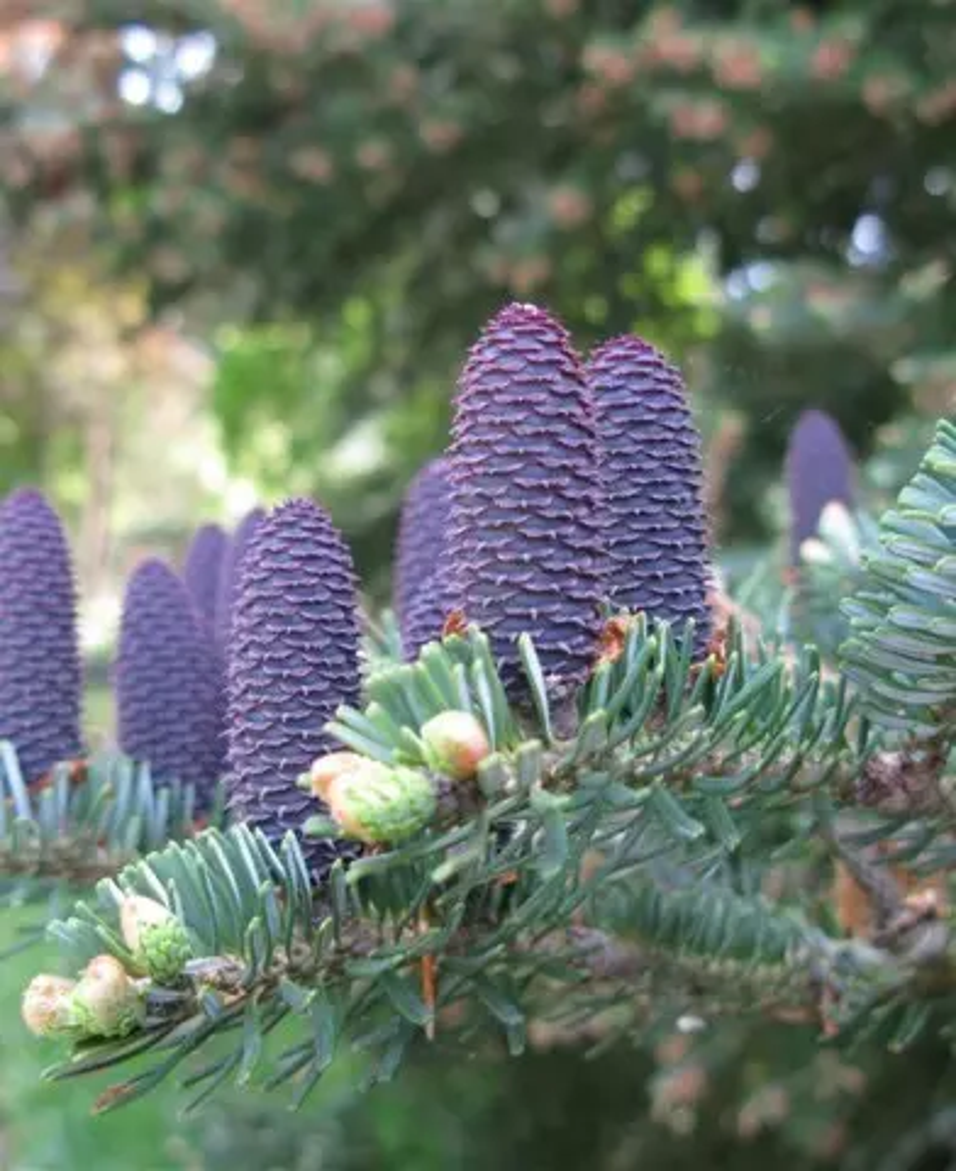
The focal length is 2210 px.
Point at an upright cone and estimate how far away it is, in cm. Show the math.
Location: (525, 496)
Edges: (515, 306), (559, 691)
Span in the image = sqrt((559 - 515)**2 + (691 - 306)**2) = 388 px
Physical span ~ 6.6 cm
Depth = focal length * physical span / span in the image = 2210 * 6.6 / 388 = 37.6 cm
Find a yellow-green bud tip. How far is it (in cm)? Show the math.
Location: (381, 803)
Edges: (330, 801), (435, 803)
Span in the image = sqrt((435 - 330)**2 + (803 - 801)**2) = 105 px
Physical span ~ 1.6 cm
Depth = focal length * physical span / span in the image = 2210 * 1.6 / 105 = 33.7 cm
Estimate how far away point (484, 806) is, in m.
0.35
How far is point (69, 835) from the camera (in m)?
0.47
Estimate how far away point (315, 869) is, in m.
0.39
